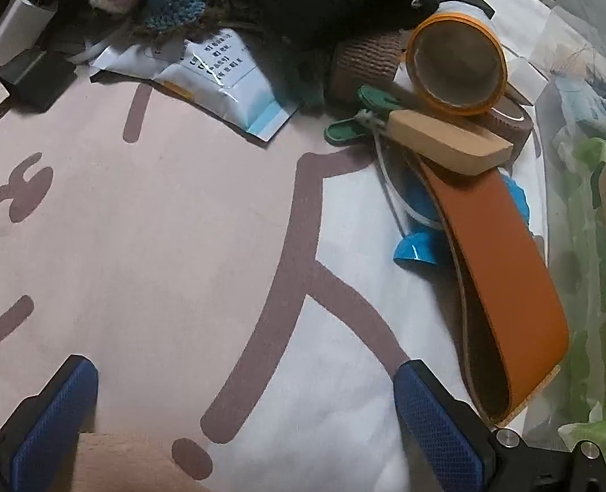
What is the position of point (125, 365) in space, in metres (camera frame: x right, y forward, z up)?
(-0.051, 0.090, -0.035)

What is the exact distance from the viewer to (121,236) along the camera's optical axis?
0.338ft

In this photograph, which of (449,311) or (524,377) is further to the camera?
(449,311)

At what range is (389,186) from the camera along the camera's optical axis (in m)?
0.13

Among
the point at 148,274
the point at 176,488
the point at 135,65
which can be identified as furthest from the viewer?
the point at 135,65

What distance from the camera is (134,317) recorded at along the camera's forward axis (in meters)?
0.10

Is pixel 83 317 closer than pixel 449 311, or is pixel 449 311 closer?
pixel 83 317

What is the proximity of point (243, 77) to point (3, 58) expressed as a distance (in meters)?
0.14

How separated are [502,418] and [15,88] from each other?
0.23 m

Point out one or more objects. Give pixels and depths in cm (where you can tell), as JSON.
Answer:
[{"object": "orange-rimmed round strainer", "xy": [456, 62], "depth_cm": 11.5}, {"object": "wooden wedge", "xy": [445, 144], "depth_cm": 11.4}, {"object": "orange leather strap", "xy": [502, 280], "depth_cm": 10.4}, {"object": "clear bag", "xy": [589, 288]}]

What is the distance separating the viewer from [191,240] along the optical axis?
110 millimetres

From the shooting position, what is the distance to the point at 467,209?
114 mm

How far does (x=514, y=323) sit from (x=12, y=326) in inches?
6.43

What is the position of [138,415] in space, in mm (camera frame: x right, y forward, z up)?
(-47, 85, -49)

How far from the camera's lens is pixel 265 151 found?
13.2cm

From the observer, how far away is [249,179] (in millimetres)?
125

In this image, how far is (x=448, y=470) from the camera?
71 mm

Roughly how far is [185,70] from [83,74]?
0.06 m
